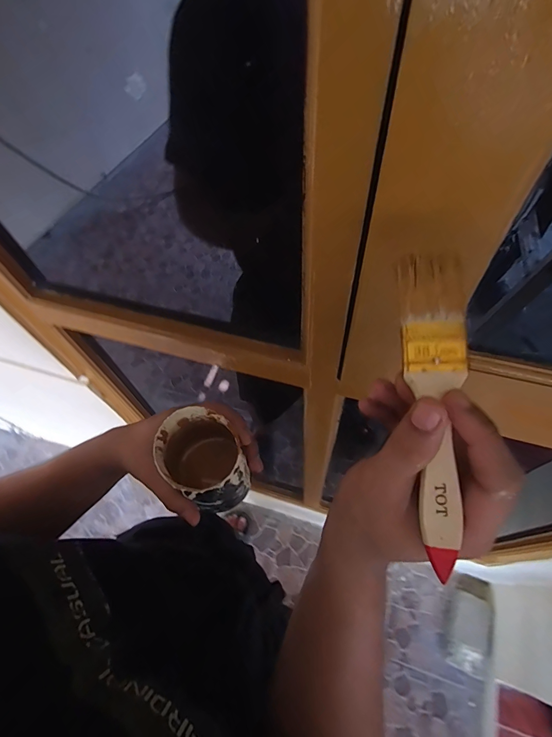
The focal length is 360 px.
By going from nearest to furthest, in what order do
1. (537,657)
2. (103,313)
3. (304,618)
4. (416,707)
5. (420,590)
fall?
(304,618)
(103,313)
(537,657)
(416,707)
(420,590)

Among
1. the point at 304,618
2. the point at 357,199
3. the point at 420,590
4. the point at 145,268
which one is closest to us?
the point at 357,199

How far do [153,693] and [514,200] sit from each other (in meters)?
0.368

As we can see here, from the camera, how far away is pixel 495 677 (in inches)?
42.42

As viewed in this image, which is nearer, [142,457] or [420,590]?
[142,457]

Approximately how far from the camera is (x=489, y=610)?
1.143 m

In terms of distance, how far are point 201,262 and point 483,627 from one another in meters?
2.296

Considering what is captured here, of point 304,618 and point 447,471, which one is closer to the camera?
point 447,471

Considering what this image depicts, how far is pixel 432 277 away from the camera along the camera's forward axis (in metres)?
0.182

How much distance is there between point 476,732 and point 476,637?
9.87 inches

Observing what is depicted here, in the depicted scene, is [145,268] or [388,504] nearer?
[388,504]

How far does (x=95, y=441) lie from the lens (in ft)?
1.159

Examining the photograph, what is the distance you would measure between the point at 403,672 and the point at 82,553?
1290 mm

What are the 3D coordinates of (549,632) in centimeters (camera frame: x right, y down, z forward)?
(74.8, 72.0, 97.5)

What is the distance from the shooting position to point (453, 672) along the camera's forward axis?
3.630 ft

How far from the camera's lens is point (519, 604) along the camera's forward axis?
3.622 ft

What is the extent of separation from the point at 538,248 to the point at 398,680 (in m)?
1.344

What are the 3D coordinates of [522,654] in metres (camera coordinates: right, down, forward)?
(0.705, 0.818, 1.020)

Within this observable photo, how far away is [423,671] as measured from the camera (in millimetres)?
1129

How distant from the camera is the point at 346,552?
0.731 feet

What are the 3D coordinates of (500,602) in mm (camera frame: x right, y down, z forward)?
(736, 766, 1167)

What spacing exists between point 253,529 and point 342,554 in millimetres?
1294

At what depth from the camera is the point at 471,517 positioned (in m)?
0.165
